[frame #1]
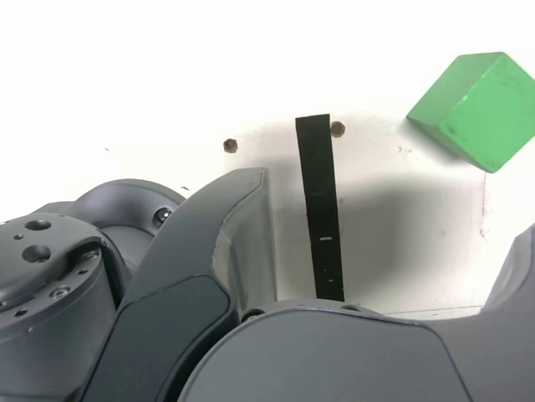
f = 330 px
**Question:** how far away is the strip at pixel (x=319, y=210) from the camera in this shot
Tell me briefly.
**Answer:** Looks like 8.3 inches.

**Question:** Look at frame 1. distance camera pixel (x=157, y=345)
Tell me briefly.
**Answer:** That's 2.4 inches.

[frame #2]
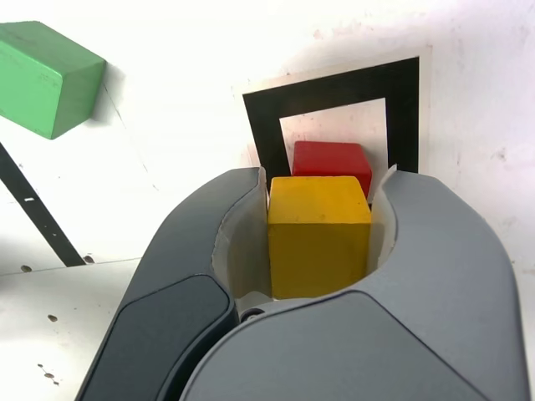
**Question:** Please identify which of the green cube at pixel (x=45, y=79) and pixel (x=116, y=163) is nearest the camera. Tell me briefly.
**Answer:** The green cube at pixel (x=45, y=79) is closer.

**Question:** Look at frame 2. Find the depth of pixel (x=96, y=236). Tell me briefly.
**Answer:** About 10.2 inches.

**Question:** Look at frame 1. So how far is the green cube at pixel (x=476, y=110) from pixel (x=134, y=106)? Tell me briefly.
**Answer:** ~7.0 inches

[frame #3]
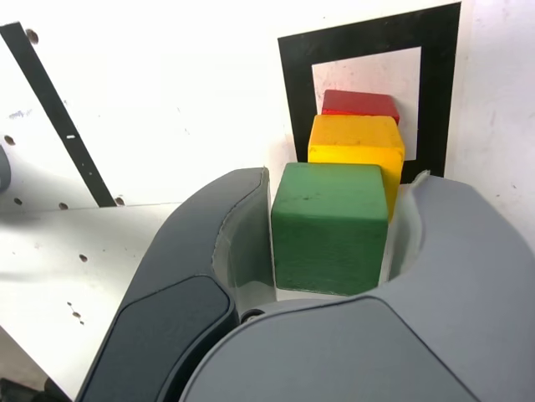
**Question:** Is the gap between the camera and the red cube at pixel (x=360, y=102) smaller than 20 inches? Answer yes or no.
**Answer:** Yes

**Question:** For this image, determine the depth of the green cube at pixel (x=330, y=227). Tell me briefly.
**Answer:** 4.4 inches.

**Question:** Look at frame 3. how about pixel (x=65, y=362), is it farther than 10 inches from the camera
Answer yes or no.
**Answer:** Yes

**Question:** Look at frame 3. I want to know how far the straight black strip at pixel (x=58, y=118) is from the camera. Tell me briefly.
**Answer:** I'd say 10.0 inches.

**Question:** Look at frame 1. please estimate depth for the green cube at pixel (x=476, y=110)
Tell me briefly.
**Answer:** Somewhere near 5.8 inches.

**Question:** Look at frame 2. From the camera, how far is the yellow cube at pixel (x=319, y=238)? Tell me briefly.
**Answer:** 4.6 inches, roughly.

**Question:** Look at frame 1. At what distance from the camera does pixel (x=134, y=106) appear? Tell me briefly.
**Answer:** The camera is 7.5 inches from pixel (x=134, y=106).

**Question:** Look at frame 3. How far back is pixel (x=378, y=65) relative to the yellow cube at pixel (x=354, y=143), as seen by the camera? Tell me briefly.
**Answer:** About 2.1 inches.

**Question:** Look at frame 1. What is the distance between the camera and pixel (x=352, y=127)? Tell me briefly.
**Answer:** Looks like 7.5 inches.

